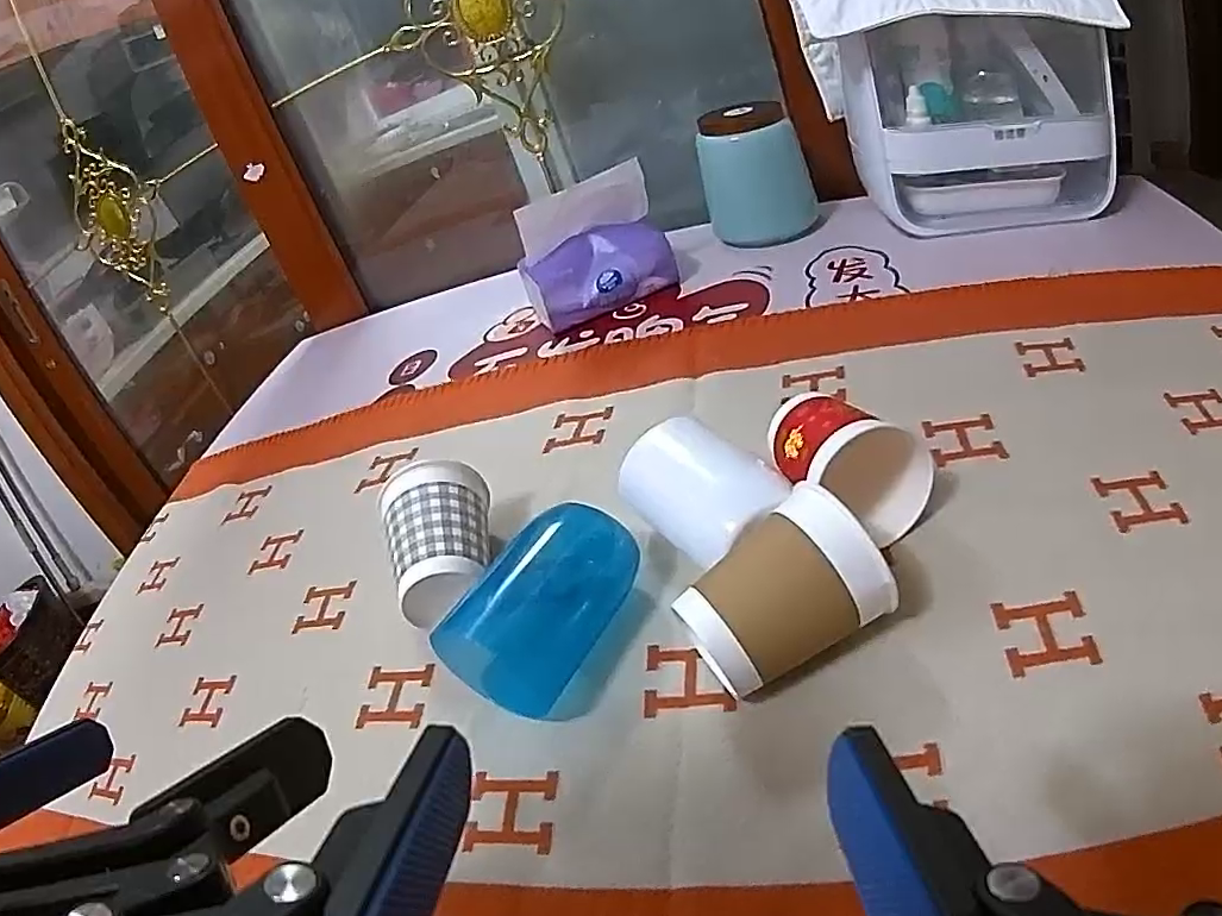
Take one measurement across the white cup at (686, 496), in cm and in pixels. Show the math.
Actual span ≈ 6.0 cm
Edge pixels: (657, 530), (733, 445)
Apparent span = √((733 − 657)² + (530 − 445)²) = 114 px
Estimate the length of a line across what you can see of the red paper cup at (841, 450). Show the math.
Actual span ≈ 9.5 cm
Edge pixels: (780, 406), (922, 510)
Apparent span = √((922 − 780)² + (510 − 406)²) = 176 px
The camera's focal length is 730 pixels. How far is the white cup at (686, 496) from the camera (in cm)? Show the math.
Depth = focal length × actual span ÷ apparent span = 730 × 6.0 ÷ 114 = 38.4 cm
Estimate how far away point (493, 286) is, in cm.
81.7
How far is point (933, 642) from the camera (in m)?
0.320
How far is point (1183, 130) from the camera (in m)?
1.985
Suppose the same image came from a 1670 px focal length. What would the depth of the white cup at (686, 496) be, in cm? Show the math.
Depth = focal length × actual span ÷ apparent span = 1670 × 6.0 ÷ 114 = 87.9 cm
